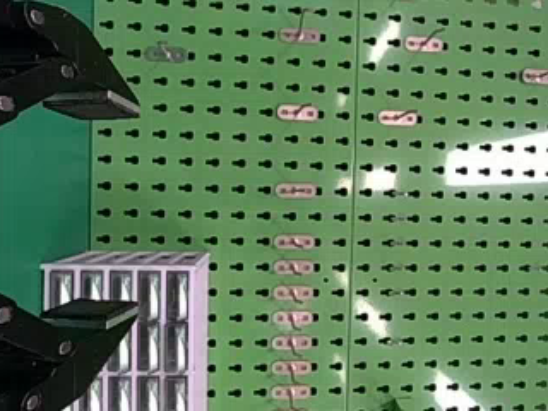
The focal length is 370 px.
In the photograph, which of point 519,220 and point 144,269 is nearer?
point 144,269

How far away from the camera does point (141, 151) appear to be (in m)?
0.70

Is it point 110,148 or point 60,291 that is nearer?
point 60,291

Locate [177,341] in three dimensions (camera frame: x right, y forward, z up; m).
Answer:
(-0.142, 0.552, -0.201)

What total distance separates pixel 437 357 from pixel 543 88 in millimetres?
591

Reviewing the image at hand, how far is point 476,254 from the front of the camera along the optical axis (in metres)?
0.72

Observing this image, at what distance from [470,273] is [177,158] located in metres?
0.62

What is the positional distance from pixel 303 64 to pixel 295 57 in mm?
20

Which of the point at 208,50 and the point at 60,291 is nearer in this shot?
the point at 60,291

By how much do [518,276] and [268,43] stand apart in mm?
684

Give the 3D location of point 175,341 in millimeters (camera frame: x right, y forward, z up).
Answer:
(-145, 555, -202)

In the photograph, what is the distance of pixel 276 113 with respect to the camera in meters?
0.70

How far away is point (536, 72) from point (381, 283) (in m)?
0.53

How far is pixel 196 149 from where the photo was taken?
0.70m

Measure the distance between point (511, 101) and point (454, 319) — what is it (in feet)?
1.51

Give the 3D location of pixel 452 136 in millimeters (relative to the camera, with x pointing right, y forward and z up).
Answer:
(357, 714, 138)

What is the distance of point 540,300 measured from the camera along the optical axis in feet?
2.39

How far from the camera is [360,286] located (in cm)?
71.5

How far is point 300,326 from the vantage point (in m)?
0.71

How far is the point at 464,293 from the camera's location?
2.370 ft

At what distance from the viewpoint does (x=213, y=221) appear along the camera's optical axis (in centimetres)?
70.3
